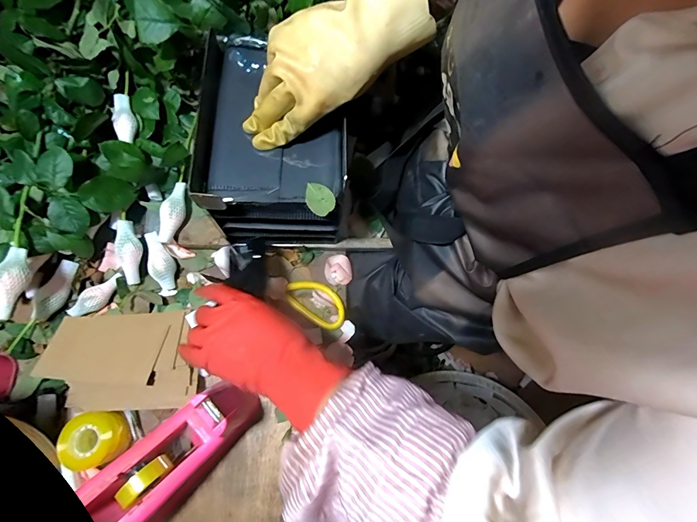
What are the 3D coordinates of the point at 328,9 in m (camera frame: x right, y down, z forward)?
(-0.019, -0.228, 0.318)

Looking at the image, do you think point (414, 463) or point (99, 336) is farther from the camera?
point (99, 336)

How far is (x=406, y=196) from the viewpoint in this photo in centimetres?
43.7

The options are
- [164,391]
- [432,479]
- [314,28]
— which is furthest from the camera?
[164,391]

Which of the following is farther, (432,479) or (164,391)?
(164,391)

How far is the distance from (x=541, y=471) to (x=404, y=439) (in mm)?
79

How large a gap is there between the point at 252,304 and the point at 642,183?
0.31 m

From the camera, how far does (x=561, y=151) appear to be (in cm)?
17.0

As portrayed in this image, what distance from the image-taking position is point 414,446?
226 millimetres

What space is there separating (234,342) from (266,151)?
20.7 cm

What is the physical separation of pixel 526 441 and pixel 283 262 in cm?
35.7

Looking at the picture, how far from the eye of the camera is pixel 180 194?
0.47 metres

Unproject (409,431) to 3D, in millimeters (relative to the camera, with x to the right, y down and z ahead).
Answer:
(41, 113, 234)

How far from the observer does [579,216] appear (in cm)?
18.7

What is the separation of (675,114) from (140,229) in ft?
1.87

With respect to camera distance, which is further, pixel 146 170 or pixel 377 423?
pixel 146 170

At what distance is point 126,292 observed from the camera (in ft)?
1.54

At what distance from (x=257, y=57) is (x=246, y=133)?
0.349ft

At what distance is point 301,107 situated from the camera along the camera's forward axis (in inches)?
13.70

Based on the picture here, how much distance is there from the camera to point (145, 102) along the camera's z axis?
1.597 ft

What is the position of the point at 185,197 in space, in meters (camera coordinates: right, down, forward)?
(-0.223, -0.087, 0.479)

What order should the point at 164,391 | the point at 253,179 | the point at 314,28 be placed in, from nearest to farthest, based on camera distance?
the point at 314,28
the point at 253,179
the point at 164,391

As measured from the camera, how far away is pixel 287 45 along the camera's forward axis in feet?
1.07
